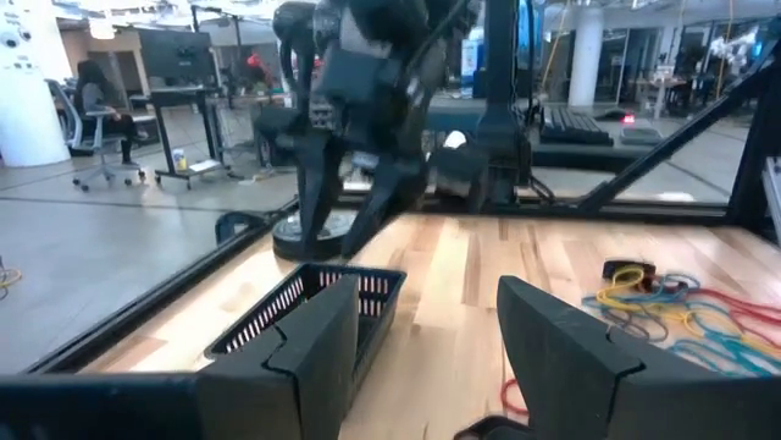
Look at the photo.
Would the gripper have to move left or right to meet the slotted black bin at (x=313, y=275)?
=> left
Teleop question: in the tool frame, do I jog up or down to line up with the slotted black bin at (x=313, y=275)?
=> down
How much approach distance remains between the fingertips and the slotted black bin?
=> 0.265 m
